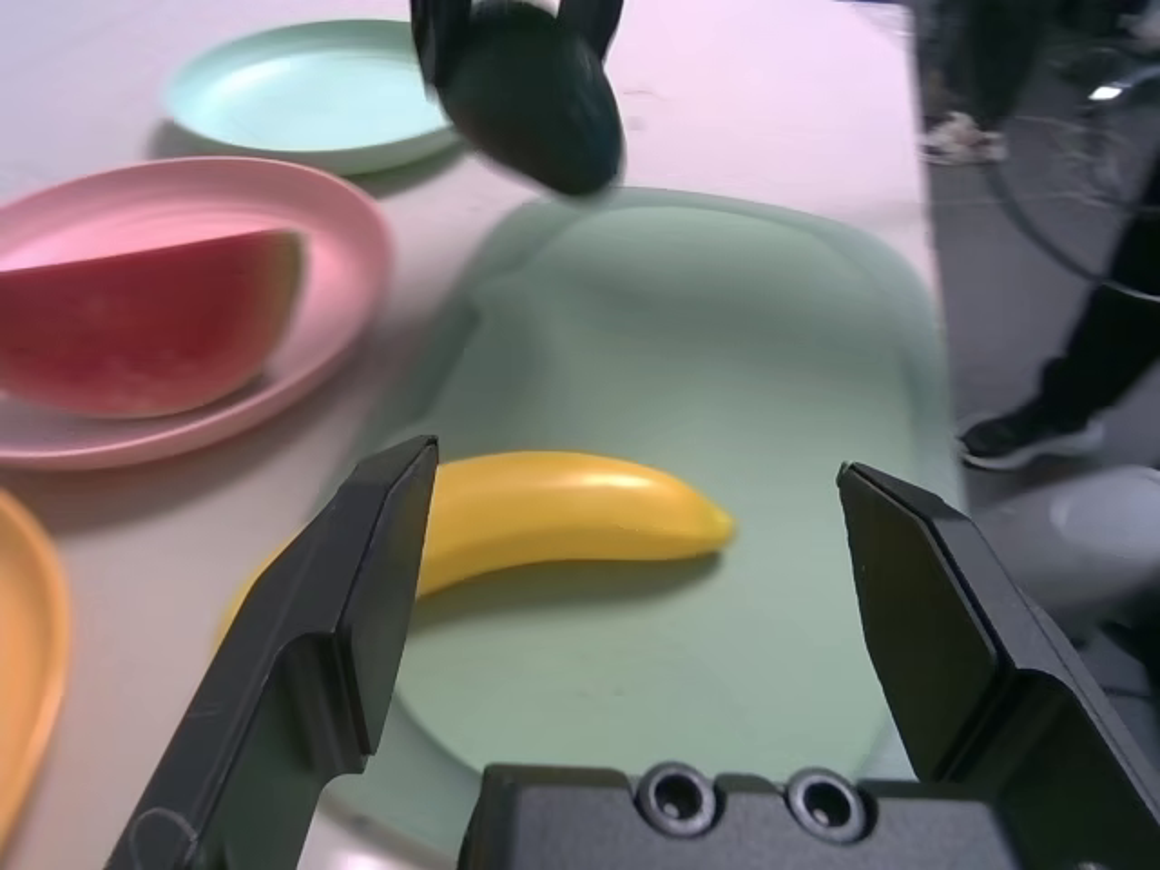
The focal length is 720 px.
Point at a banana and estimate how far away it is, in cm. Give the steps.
Position in the image: (546, 515)
Edges: (561, 451), (577, 561)
Span in pixels = √((577 − 561)² + (561 − 451)²) = 111 px
Physical span ≈ 3.4 cm
Depth = focal length × physical span ÷ span in pixels = 720 × 3.4 ÷ 111 = 22.1 cm
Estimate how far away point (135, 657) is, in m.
0.21
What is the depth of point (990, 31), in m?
2.01
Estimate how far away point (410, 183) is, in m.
0.40
